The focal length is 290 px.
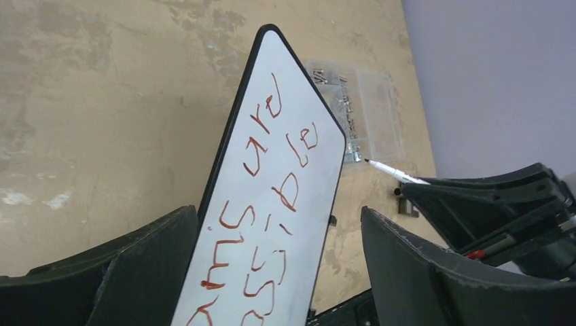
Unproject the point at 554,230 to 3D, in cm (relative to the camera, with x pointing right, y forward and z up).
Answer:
(21.4, 23.6, -5.3)

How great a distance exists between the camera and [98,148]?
350 millimetres

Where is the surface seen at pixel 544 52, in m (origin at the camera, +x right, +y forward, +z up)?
(0.506, 0.580, 0.227)

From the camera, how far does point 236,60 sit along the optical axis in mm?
476

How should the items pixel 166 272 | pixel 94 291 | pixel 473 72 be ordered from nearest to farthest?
pixel 94 291, pixel 166 272, pixel 473 72

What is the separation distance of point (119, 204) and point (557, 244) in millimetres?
450

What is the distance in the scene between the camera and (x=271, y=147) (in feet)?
0.975

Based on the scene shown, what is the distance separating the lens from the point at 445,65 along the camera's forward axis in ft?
2.430

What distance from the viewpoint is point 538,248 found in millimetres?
243

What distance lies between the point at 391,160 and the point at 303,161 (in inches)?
14.28

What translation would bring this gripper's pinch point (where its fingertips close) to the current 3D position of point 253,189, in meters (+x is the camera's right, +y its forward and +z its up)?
(-0.030, 0.130, 0.001)

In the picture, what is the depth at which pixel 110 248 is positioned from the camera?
0.292 feet

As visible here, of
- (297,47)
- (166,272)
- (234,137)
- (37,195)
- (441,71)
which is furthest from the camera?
(441,71)

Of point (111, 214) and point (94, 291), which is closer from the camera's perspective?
point (94, 291)

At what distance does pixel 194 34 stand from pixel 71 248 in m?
0.331

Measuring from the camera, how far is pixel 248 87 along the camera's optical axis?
0.828ft

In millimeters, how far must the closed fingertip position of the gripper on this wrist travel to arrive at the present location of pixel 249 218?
138

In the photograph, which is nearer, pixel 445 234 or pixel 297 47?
pixel 445 234

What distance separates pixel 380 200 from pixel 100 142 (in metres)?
0.514

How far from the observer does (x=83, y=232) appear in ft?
1.083

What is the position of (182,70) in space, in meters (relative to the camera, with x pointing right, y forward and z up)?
(-0.160, 0.423, 0.138)

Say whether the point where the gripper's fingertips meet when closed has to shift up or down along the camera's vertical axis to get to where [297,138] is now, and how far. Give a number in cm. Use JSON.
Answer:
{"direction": "up", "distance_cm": 5.6}

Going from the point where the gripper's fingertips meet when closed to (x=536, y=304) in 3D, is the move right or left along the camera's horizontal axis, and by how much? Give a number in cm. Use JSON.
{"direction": "right", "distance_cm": 4.6}

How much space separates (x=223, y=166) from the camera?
0.238 meters

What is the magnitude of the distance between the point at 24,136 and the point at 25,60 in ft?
0.289

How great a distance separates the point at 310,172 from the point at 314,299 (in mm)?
244

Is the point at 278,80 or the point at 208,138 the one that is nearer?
the point at 278,80
